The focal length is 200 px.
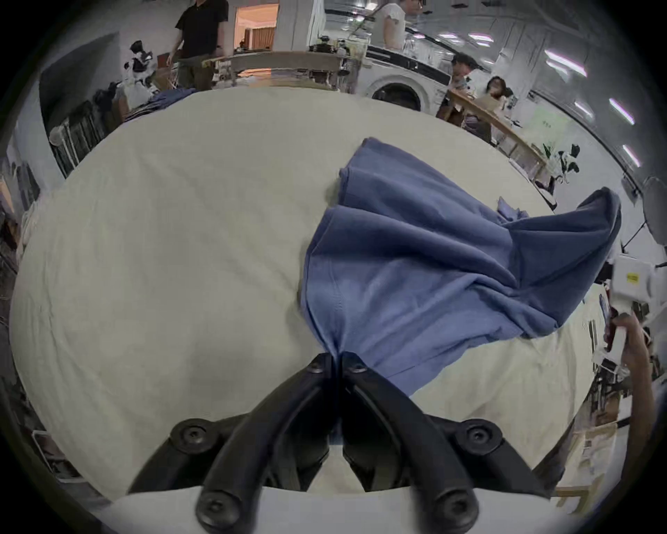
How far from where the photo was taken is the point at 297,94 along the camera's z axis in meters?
0.45

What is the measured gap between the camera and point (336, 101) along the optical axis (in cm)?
44.7

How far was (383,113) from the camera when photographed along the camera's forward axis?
1.493ft

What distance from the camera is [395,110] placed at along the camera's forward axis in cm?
52.8

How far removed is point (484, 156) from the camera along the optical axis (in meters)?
0.49

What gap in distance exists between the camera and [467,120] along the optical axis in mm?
1606
